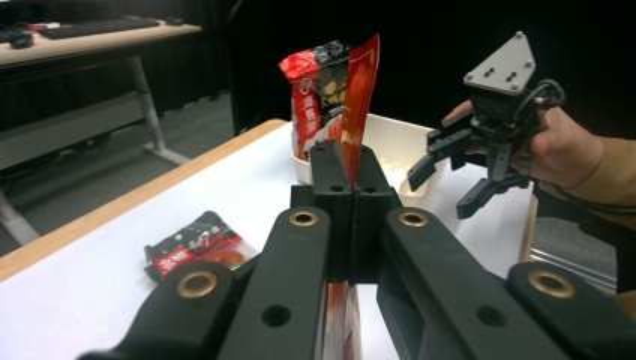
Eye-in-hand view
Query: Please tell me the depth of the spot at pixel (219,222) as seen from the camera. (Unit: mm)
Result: The camera depth at the spot at pixel (219,222) is 449mm.
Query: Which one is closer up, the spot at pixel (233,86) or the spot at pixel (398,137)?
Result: Between the spot at pixel (233,86) and the spot at pixel (398,137), the one closer to the camera is the spot at pixel (398,137).
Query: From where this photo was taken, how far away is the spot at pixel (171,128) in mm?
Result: The depth of the spot at pixel (171,128) is 2264mm.
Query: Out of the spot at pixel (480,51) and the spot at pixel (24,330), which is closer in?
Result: Of the spot at pixel (480,51) and the spot at pixel (24,330), the camera is closer to the spot at pixel (24,330).
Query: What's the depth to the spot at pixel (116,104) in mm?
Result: The spot at pixel (116,104) lies at roughly 1681mm from the camera.
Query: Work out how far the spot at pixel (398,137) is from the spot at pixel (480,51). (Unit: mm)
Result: The real-world distance between the spot at pixel (398,137) and the spot at pixel (480,51) is approximately 543mm.
